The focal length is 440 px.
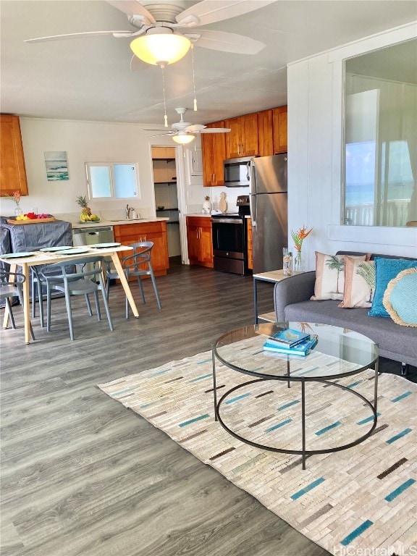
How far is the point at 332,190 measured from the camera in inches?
156

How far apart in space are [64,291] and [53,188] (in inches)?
115

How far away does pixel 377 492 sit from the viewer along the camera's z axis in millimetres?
1838

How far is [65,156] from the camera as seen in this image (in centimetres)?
654

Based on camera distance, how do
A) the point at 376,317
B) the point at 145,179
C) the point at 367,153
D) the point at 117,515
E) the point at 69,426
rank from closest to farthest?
the point at 117,515 < the point at 69,426 < the point at 376,317 < the point at 367,153 < the point at 145,179

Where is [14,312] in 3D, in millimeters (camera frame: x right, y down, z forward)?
(-2304, 409, 5238)

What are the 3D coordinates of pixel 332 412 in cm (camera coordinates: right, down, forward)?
(70, 76, 250)

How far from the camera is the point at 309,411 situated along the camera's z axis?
8.26ft

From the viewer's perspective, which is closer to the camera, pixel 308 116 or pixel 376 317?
pixel 376 317

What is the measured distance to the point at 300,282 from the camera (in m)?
3.53

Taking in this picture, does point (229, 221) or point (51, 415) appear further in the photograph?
point (229, 221)

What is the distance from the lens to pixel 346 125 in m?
3.84

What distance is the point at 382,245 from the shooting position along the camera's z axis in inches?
143

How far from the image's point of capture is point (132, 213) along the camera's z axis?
7.18m

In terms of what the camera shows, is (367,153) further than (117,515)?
Yes

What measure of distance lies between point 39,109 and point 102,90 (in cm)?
138

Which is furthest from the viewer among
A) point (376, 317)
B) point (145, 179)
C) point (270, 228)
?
point (145, 179)

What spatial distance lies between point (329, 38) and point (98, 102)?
295 centimetres

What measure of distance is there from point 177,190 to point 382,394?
596 centimetres

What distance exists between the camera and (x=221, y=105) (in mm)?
5863

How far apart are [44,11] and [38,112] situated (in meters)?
3.44

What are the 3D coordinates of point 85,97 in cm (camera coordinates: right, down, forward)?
(-139, -204, 498)

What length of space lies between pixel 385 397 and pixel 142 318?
8.85 feet
